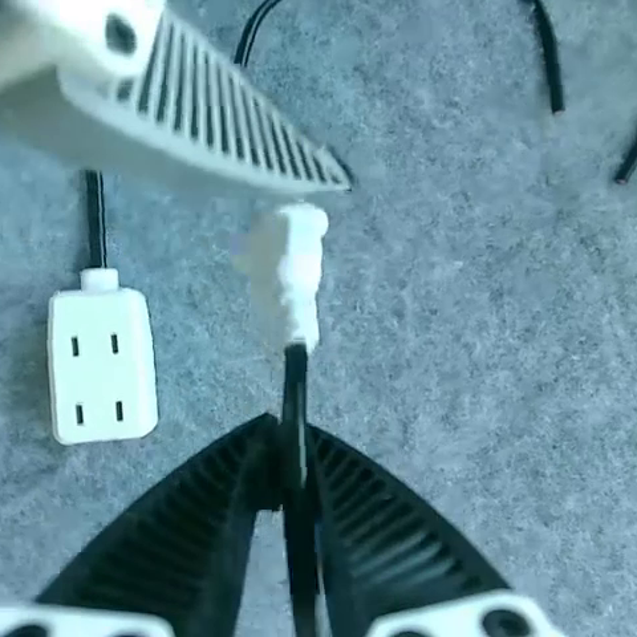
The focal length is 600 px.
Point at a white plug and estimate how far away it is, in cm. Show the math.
Location: (104, 397)
Edges: (94, 268), (106, 439)
Size in the image = √((106 - 94)² + (439 - 268)²) = 171 px
Physical size ≈ 5.5 cm
Depth = focal length · physical size / size in the image = 600 · 5.5 / 171 = 19.3 cm
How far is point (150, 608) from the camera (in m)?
0.079
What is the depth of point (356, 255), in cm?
21.6
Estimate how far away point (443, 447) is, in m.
0.223
